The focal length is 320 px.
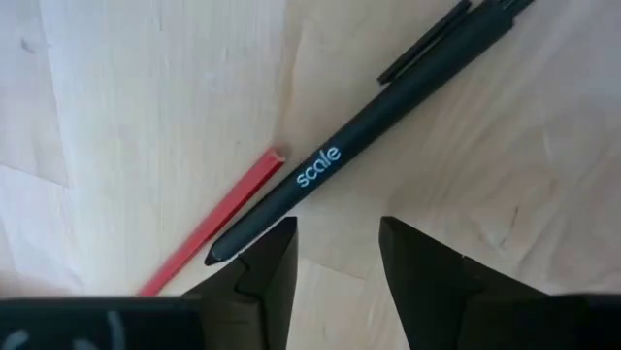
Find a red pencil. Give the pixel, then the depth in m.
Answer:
[214,224], 0.142 m

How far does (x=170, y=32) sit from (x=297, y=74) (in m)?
0.048

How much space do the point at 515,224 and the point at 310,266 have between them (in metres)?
0.083

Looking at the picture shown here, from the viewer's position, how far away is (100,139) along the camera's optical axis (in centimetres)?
13.7

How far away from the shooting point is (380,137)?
0.110 meters

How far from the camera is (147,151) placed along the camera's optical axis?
134 millimetres

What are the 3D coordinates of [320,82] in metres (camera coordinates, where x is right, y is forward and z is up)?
(0.003, 0.107, 0.032)

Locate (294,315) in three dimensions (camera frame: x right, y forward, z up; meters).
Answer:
(-0.009, 0.155, -0.068)

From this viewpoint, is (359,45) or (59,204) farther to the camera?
(59,204)

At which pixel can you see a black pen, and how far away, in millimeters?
(339,155), 105 millimeters

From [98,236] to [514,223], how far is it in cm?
19.2

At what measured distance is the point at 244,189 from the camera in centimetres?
13.0

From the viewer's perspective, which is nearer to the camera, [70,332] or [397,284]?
[70,332]

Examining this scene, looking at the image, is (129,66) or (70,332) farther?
(129,66)

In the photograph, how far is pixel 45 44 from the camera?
12.3 cm

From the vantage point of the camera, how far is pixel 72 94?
0.428 feet

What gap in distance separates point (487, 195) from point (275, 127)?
8.0cm

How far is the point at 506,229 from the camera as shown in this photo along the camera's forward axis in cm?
11.4

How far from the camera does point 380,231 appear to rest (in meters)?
0.106
